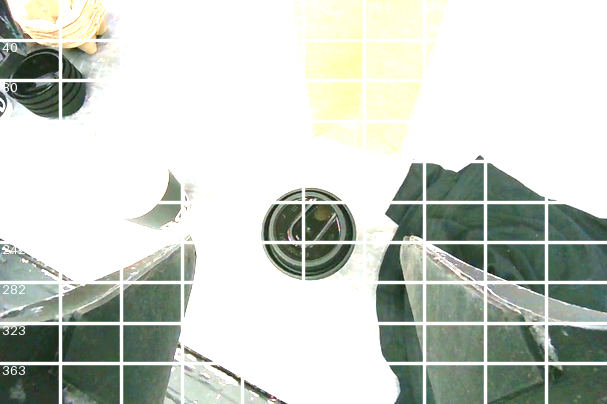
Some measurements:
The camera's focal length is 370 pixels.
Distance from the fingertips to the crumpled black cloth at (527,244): 31.3 cm.
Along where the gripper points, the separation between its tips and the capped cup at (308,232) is 10.7 cm.
